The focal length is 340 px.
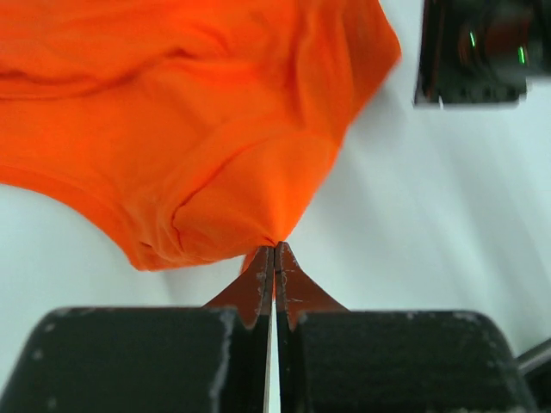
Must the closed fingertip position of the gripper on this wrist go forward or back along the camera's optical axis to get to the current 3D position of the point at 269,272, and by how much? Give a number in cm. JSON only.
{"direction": "back", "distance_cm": 4.2}

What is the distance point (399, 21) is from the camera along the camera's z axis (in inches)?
18.88

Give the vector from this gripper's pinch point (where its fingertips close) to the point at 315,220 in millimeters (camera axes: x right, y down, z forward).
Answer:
(45, -4, 243)

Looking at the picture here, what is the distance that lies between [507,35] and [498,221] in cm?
31.6

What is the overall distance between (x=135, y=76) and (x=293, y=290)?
0.315 meters

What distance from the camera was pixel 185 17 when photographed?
1.072ft

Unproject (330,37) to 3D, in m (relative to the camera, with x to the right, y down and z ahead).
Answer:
(0.057, -0.188, 0.366)

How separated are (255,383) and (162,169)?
283mm

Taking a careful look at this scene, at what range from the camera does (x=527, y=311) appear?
0.431m

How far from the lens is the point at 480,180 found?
45.4 centimetres

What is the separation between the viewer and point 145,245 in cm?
30.7

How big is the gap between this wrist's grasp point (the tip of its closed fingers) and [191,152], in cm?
19.6

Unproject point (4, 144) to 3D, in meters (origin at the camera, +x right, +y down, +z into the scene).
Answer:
(-0.252, -0.059, 0.306)

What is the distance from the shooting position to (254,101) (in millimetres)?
346

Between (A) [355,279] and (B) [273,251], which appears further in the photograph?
(A) [355,279]

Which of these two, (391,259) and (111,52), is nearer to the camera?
(111,52)

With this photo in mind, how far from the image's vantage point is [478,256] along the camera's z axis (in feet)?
1.412

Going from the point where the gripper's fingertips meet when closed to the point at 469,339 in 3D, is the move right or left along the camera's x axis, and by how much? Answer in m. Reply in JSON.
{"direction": "right", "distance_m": 0.021}

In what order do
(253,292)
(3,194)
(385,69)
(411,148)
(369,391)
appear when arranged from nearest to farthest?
(369,391) → (253,292) → (3,194) → (385,69) → (411,148)

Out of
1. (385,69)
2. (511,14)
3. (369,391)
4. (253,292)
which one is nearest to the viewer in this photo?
(369,391)

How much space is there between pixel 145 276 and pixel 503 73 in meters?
0.346

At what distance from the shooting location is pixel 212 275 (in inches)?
14.00

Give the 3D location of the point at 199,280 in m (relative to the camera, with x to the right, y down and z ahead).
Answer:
(-0.083, 0.074, 0.353)

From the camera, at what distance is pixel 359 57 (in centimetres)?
38.2

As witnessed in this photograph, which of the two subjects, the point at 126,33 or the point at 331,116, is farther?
the point at 331,116

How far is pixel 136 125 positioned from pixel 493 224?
1.489 ft

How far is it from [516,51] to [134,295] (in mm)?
366
